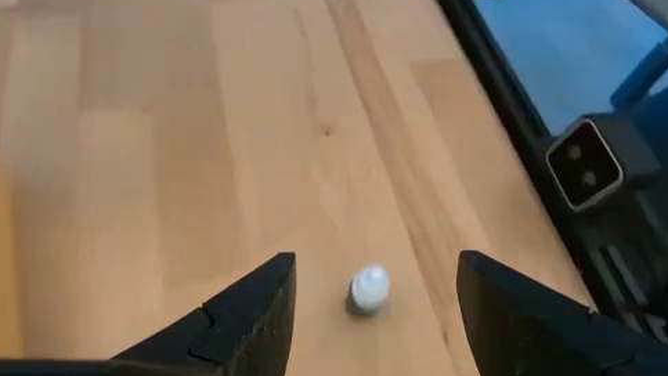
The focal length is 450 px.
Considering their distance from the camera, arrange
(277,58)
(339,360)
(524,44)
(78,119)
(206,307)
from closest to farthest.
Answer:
1. (206,307)
2. (339,360)
3. (78,119)
4. (277,58)
5. (524,44)

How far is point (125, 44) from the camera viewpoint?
0.313 m

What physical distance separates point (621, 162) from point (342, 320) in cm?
16.5

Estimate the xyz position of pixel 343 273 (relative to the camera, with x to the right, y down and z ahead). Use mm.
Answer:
(5, 46, 244)

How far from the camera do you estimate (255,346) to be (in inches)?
2.78

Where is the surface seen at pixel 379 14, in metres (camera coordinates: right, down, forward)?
(0.035, -0.135, 0.349)

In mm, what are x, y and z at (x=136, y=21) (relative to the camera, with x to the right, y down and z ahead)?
(-146, -123, 326)

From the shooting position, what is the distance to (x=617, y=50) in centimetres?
144.0

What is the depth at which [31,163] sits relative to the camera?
0.260m

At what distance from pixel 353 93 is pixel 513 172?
11.7 centimetres

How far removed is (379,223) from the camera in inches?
10.27

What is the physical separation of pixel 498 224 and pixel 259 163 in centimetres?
14.8

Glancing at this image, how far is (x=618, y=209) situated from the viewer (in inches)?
10.67

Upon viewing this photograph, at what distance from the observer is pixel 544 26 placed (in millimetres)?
1467

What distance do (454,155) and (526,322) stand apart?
225 millimetres

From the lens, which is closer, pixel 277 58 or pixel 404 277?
pixel 404 277

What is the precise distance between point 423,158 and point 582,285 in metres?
0.116

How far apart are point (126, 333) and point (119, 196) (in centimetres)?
7.9

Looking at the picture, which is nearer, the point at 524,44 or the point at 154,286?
the point at 154,286

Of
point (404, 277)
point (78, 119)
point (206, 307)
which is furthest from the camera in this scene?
point (78, 119)

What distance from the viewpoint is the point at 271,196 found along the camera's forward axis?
0.263 m

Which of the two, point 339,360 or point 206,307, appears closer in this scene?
point 206,307

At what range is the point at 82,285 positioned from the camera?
0.744ft
